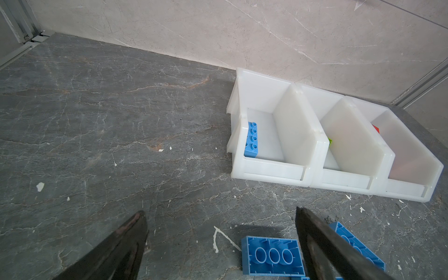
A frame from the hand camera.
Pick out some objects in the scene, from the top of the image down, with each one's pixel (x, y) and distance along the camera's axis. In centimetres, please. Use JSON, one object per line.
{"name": "white plastic bin", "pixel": [293, 143], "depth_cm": 26.3}
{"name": "blue toy brick", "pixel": [251, 150], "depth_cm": 24.9}
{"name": "white plastic bin", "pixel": [358, 160], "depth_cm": 27.5}
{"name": "blue toy brick", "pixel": [261, 256], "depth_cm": 17.1}

